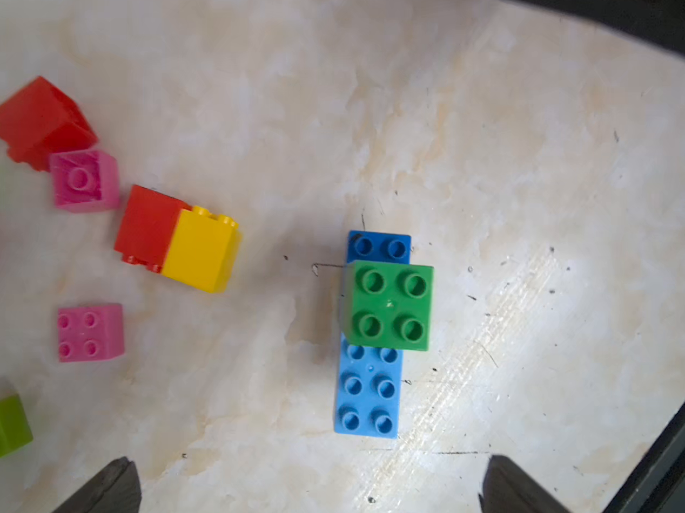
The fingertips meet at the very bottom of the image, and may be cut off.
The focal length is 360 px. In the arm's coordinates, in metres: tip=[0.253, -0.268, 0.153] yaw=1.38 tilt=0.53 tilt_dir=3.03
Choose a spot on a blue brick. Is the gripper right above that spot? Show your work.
Blue brick: at (366, 412)
Where the gripper would land: (313, 371)
Offset right in the picture ≈ 0.027 m
Offset up in the picture ≈ -0.008 m
Picture right, in the arm's axes = (cos(yaw), sin(yaw)) = (cos(1.38), sin(1.38)) = (0.190, 0.982)
Picture up, in the arm's axes = (-sin(yaw), cos(yaw)) = (-0.982, 0.190)
Move = offset right × picture right + offset up × picture up = 0.027 × (0.190, 0.982) + (-0.008) × (-0.982, 0.190) = (0.013, 0.025) m
Target = tip + move = (0.253, -0.268) + (0.013, 0.025) = (0.266, -0.243) m
Distance to move = √(0.013² + 0.025²) = 0.028 m
Lined up (within 0.02 m)? 0.028 ≥ 0.02, so no
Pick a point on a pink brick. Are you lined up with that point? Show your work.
Pink brick: at (92, 324)
Where the gripper would land: (313, 371)
Offset right in the picture ≈ -0.132 m
Offset up in the picture ≈ 0.030 m
Picture right, in the arm's axes = (cos(yaw), sin(yaw)) = (cos(1.38), sin(1.38)) = (0.190, 0.982)
Picture up, in the arm's axes = (-sin(yaw), cos(yaw)) = (-0.982, 0.190)
Move = offset right × picture right + offset up × picture up = -0.132 × (0.190, 0.982) + 0.030 × (-0.982, 0.190) = (-0.055, -0.124) m
Target = tip + move = (0.253, -0.268) + (-0.055, -0.124) = (0.198, -0.392) m
Distance to move = √((-0.055)² + (-0.124)²) = 0.136 m
Lined up (within 0.02 m)? 0.136 ≥ 0.02, so no
